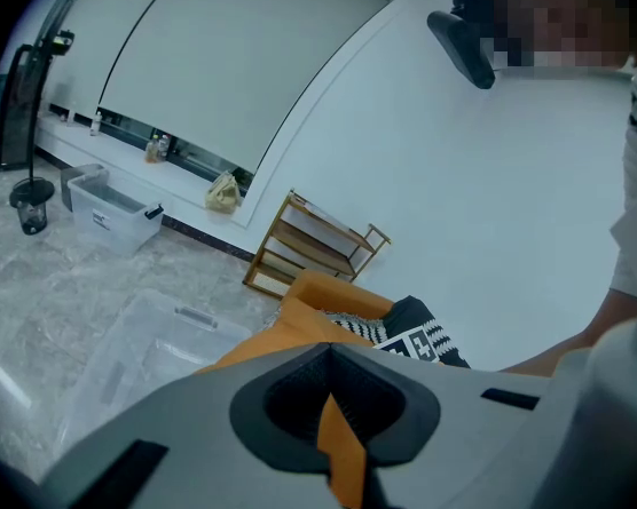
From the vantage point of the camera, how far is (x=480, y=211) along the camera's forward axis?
71.7 centimetres

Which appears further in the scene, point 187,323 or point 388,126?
point 388,126

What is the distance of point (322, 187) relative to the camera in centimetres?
115.4

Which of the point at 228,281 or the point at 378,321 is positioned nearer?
the point at 378,321

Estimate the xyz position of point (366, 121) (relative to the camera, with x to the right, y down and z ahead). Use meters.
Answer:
(0.297, -0.882, 0.959)

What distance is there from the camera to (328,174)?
111.5cm

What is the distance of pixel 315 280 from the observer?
693mm

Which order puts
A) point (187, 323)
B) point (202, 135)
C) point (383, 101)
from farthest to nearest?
point (202, 135)
point (383, 101)
point (187, 323)

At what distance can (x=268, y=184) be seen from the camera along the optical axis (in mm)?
1101

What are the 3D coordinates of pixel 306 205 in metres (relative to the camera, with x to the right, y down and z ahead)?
(-0.072, -0.287, 0.994)

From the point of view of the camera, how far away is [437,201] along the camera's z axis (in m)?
0.995

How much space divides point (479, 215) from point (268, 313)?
4.558ft

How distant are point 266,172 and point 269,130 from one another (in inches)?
12.85

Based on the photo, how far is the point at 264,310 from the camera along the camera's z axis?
1.072 m

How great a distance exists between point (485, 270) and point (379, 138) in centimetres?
103.7

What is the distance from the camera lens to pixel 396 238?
119.8cm

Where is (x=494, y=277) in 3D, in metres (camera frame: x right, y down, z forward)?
(0.799, 0.103, 0.567)

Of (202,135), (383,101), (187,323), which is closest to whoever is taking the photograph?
(187,323)

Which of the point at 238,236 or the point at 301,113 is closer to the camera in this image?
the point at 301,113

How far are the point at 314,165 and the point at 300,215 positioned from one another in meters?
0.360

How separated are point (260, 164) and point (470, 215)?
4.304 ft

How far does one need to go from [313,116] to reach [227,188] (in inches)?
27.22

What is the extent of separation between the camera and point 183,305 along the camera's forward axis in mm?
534
